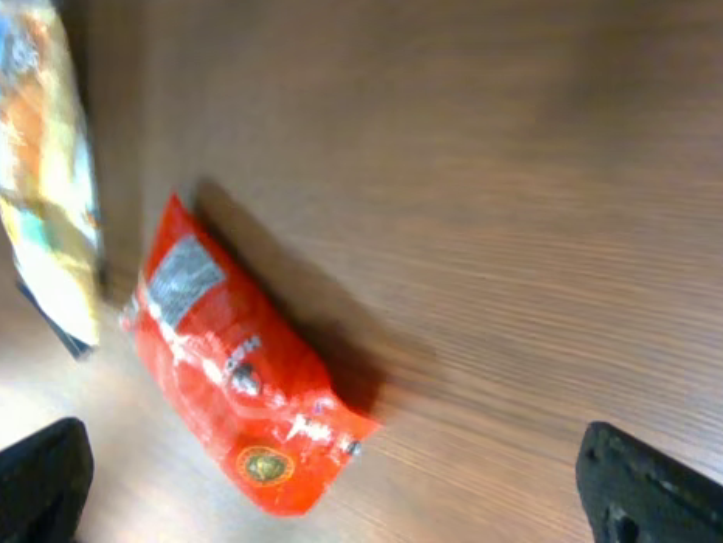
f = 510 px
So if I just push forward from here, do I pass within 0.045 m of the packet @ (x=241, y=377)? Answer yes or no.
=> No
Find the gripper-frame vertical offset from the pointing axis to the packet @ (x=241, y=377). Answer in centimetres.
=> 7.9 cm down
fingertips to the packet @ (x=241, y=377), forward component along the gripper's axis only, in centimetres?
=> Approx. 12.3 cm
